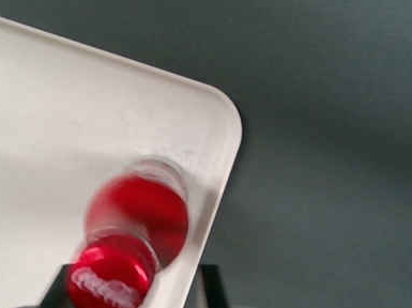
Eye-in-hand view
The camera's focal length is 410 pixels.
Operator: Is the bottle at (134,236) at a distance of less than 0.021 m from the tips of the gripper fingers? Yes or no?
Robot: no
